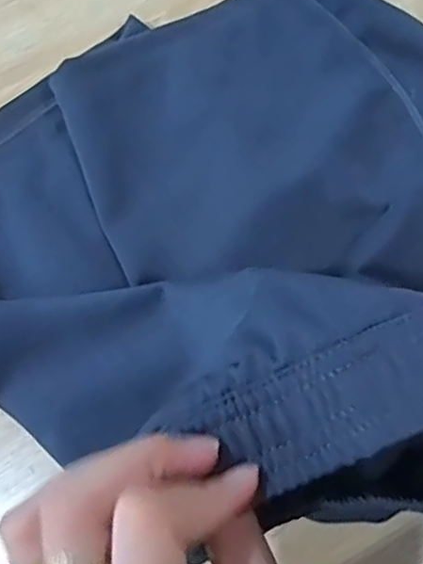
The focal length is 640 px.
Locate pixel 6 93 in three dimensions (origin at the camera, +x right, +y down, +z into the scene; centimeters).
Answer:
(-13.6, -12.6, 42.5)

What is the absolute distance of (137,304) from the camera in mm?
356

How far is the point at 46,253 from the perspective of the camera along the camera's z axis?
0.385m

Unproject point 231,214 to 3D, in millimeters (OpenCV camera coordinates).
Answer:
(12, -41, 374)

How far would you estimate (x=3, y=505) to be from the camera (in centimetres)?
36.5

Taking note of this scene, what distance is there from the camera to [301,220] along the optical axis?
369 millimetres

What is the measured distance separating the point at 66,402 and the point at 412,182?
23.3cm

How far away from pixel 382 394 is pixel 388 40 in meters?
0.268

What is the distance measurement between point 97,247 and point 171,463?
211 millimetres

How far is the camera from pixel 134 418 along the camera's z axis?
35.3cm

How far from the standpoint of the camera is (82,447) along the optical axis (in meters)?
0.357

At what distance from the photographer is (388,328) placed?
0.686 feet

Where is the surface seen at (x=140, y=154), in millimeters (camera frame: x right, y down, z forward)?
(-42, -77, 384)

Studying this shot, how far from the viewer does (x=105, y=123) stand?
15.21 inches

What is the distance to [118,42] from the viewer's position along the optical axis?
39.8 centimetres
